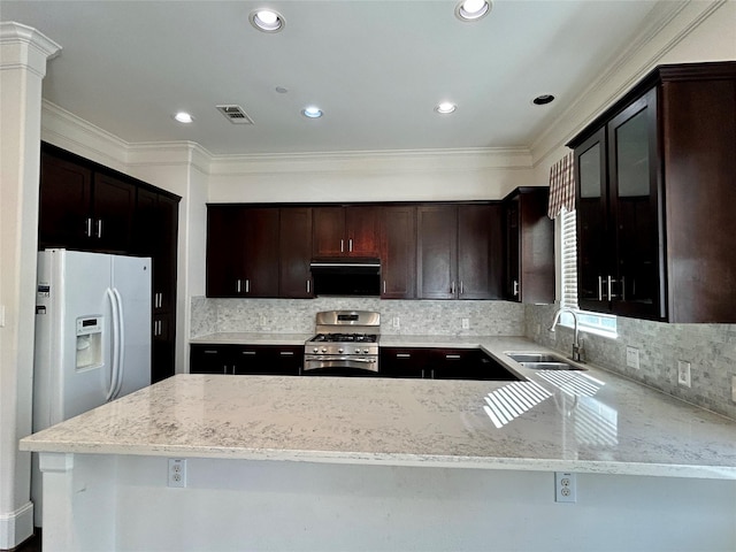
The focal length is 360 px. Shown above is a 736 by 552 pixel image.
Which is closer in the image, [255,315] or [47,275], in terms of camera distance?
[47,275]

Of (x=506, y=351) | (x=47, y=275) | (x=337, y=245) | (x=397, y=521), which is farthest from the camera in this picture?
(x=337, y=245)

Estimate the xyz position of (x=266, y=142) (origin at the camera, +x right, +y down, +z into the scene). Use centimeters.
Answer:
(-103, -136, 371)

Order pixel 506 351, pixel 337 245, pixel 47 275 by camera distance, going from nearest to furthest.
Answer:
1. pixel 47 275
2. pixel 506 351
3. pixel 337 245

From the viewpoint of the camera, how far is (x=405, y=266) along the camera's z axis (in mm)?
3871

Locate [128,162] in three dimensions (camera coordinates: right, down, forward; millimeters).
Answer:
(-2528, -1194, 3848)

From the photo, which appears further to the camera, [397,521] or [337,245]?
[337,245]

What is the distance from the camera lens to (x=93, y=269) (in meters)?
2.44

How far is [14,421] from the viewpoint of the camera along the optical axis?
2.06 meters

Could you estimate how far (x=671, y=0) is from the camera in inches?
69.7

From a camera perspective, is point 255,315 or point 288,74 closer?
point 288,74

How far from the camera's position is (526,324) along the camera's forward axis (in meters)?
3.97

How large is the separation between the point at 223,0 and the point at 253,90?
0.87 meters

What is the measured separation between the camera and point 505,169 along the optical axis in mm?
3918

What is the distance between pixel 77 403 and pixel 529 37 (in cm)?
351

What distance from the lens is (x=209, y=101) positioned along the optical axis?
2883 millimetres

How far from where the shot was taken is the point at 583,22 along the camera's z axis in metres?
1.98

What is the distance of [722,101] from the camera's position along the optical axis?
4.52ft

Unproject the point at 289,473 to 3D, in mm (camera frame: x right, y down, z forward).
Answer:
(-317, 795, 1471)

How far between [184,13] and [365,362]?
9.50 feet

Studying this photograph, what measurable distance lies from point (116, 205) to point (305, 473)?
2.72 metres

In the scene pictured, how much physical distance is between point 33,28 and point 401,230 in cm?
305

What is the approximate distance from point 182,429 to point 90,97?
2871 millimetres
